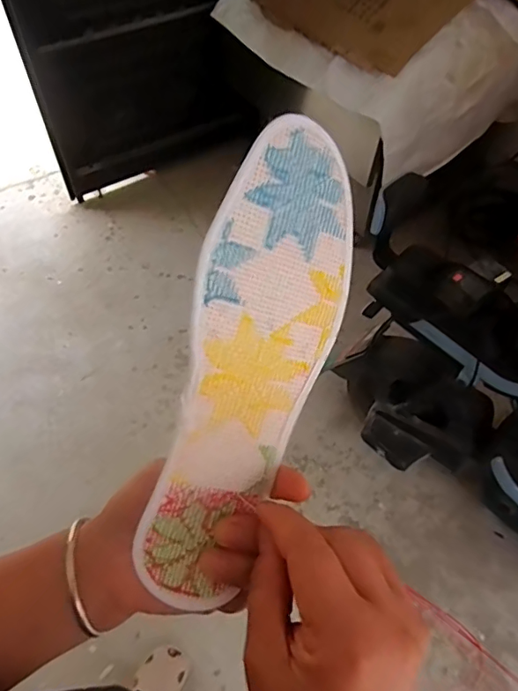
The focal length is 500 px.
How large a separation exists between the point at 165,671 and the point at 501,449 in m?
0.97

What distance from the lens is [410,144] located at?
1.57 m

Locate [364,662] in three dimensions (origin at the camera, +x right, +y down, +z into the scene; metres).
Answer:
(0.040, 0.119, 0.188)

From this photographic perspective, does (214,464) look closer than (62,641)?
Yes

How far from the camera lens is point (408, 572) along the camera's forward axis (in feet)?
4.40

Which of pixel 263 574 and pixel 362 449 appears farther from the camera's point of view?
pixel 362 449

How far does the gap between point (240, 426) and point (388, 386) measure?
1135mm

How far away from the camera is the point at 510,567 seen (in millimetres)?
1378

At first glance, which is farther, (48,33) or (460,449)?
(48,33)

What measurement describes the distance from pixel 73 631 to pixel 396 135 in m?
1.55

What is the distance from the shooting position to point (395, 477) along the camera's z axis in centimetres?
149.0

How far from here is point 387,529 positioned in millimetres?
1390

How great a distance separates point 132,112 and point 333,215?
1.98m

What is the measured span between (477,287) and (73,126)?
162.4 cm

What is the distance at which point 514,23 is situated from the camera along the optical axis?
160.3 cm

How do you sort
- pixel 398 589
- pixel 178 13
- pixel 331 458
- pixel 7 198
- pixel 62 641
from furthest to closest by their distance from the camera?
pixel 7 198, pixel 178 13, pixel 331 458, pixel 62 641, pixel 398 589

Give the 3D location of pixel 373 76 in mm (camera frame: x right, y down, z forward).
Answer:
(333, -786, 1452)

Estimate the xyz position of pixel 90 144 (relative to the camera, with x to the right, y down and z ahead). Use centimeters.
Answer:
(-66.5, -79.3, 195.8)

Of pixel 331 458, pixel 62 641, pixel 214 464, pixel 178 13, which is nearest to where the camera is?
pixel 214 464

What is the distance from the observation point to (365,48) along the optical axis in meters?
1.47

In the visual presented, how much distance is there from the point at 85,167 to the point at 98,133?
0.14m

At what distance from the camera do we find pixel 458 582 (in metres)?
1.33

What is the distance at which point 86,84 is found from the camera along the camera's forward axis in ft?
6.01
